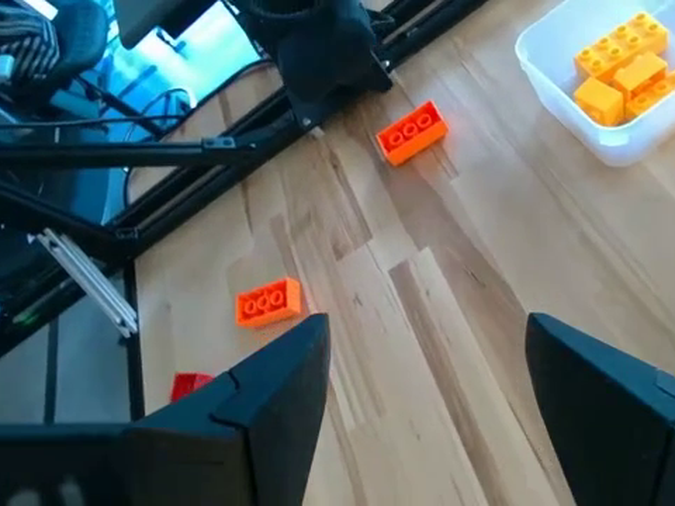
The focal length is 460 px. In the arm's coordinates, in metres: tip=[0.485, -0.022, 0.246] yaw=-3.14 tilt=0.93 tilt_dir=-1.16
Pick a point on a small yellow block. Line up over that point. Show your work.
Small yellow block: pixel (644, 70)
Where the gripper would land: (580, 431)
Offset right in the picture ≈ 0.095 m
Offset up in the picture ≈ 0.248 m
Picture right, in the arm's axes = (cos(yaw), sin(yaw)) = (cos(-3.14), sin(-3.14)) = (-1.000, -0.002)
Picture up, in the arm's axes = (-sin(yaw), cos(yaw)) = (0.002, -1.000)
Move = offset right × picture right + offset up × picture up = 0.095 × (-1.000, -0.002) + 0.248 × (0.002, -1.000) = (-0.095, -0.248) m
New position = tip + move = (0.485, -0.022) + (-0.095, -0.248) = (0.390, -0.270) m
Length of the move = √((-0.095)² + (-0.248)²) = 0.266 m
Already lined up (within 0.02 m)? 0.266 ≥ 0.02, so no
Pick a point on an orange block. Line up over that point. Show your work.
Orange block: pixel (419, 128)
Where the gripper would land: (580, 431)
Offset right in the picture ≈ -0.098 m
Offset up in the picture ≈ 0.280 m
Picture right, in the arm's axes = (cos(yaw), sin(yaw)) = (cos(-3.14), sin(-3.14)) = (-1.000, -0.002)
Picture up, in the arm's axes = (-sin(yaw), cos(yaw)) = (0.002, -1.000)
Move = offset right × picture right + offset up × picture up = -0.098 × (-1.000, -0.002) + 0.280 × (0.002, -1.000) = (0.099, -0.280) m
New position = tip + move = (0.485, -0.022) + (0.099, -0.280) = (0.584, -0.302) m
Length of the move = √(0.099² + (-0.280)²) = 0.297 m
Already lined up (within 0.02 m)? 0.297 ≥ 0.02, so no
